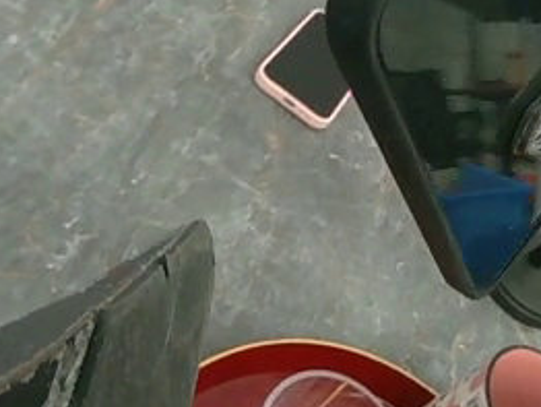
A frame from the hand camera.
**From where this photo was taken, how far away is the spot at pixel <89, 120>?
A) 30.1cm B) 57.3cm**
B) 57.3cm

**If you measured straight from the spot at pixel <89, 120> to the spot at pixel <327, 96> with a ruler, what would you get?
A) 22.2cm B) 14.8cm**
A) 22.2cm

**What distance separates the spot at pixel <106, 205> from the spot at pixel <93, 106>?
A) 5.2cm B) 13.3cm C) 8.3cm**
C) 8.3cm

**Is the spot at pixel <327, 96> further back in the scene than the spot at pixel <106, 205>?
A) No B) Yes**
B) Yes

**I need to know: is the spot at pixel <539, 100> nearer the camera than the spot at pixel <186, 77> is?
A) Yes B) No**
A) Yes

**Give me the range from the camera to the spot at pixel <93, 106>.
A) 58.3cm B) 28.9cm**
A) 58.3cm

**Measure how far the spot at pixel <186, 77> and the spot at pixel <539, 100> are from each other.
A) 46.4cm B) 29.7cm C) 72.5cm D) 113.4cm**
A) 46.4cm

